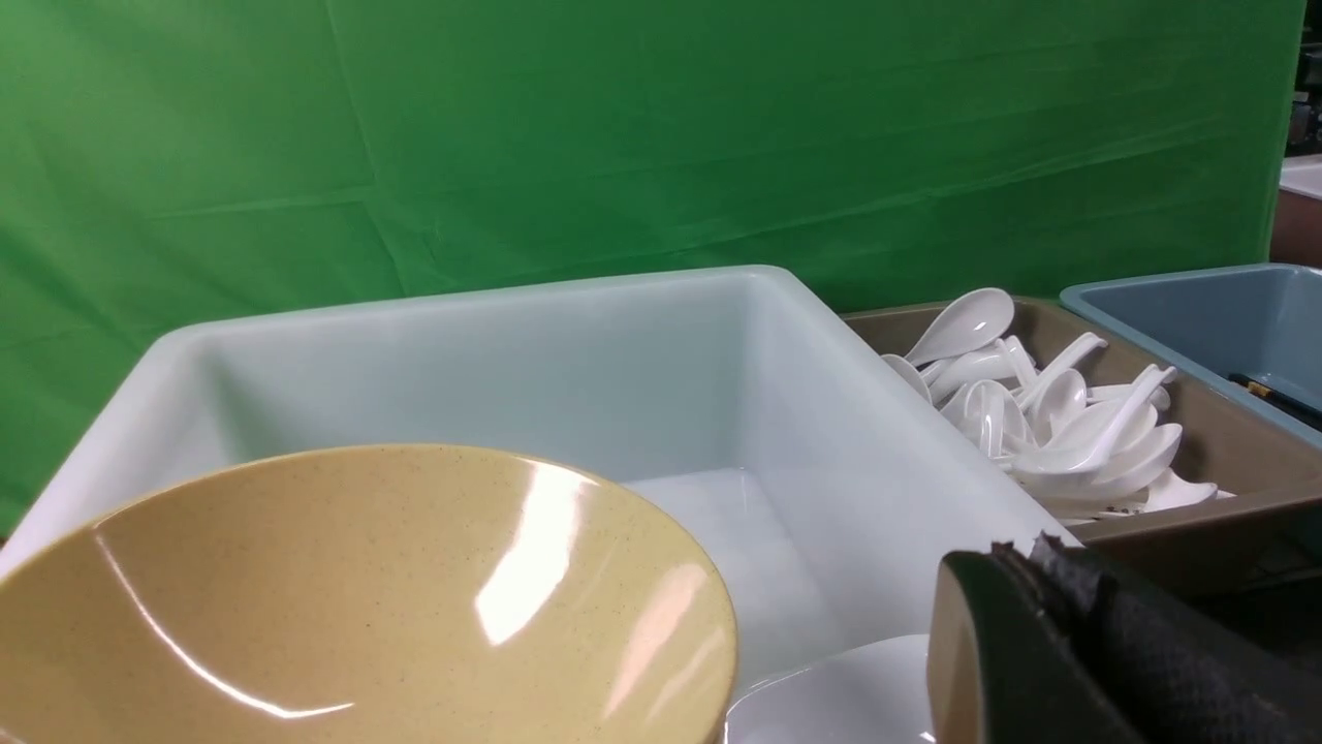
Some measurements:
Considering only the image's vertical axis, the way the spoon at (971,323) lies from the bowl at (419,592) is up.
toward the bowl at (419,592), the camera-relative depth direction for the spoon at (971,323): closer
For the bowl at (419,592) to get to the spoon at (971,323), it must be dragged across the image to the right.
